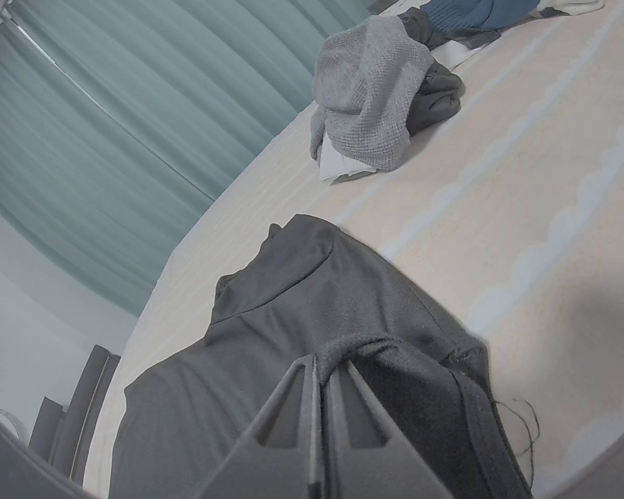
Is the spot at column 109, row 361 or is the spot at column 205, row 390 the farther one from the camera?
spot at column 109, row 361

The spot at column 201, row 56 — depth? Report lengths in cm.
97.7

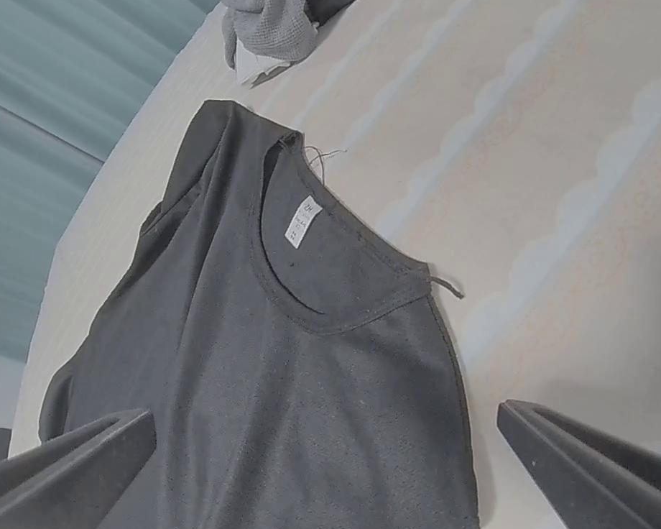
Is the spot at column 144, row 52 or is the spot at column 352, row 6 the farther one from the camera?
spot at column 144, row 52

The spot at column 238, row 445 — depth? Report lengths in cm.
18.9

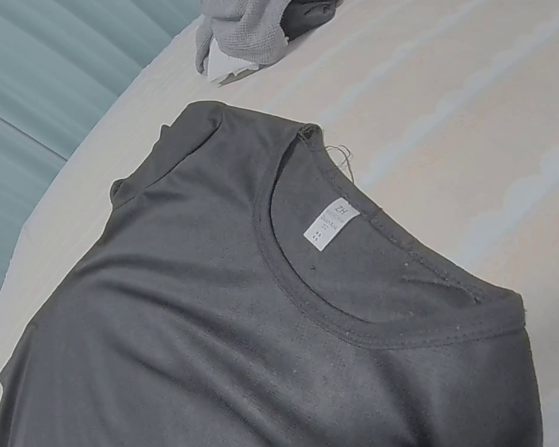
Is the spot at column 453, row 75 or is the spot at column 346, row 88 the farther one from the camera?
spot at column 346, row 88

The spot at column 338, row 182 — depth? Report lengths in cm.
19.8

